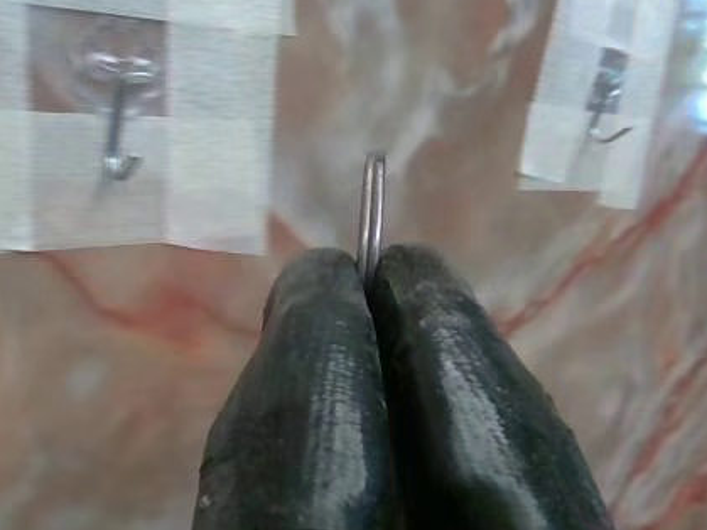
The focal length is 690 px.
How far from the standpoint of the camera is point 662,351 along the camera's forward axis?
45.7 centimetres

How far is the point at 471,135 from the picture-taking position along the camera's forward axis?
10.37 inches

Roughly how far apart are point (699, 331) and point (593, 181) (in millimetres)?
217

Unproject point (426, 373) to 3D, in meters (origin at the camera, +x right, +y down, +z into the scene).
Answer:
(0.007, 0.011, 0.067)

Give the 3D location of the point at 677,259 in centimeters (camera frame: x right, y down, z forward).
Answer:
(19.1, -0.3, 42.5)

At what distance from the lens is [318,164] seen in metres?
0.22

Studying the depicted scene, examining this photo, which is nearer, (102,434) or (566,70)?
(102,434)

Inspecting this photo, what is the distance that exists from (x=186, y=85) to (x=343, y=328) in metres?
0.13

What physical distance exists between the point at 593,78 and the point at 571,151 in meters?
0.03

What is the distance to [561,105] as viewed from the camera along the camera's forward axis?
295 mm

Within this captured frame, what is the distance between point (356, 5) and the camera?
0.21 m

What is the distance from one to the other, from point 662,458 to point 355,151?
412 millimetres

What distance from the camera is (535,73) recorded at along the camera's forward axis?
0.910ft

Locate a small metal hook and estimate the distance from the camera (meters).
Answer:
(117, 117), 0.167 meters

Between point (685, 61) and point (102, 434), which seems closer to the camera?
point (102, 434)

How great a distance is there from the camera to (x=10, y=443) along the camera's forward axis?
175mm

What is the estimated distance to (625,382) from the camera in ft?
1.43

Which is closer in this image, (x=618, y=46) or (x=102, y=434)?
(x=102, y=434)

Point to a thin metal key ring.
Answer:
(370, 210)
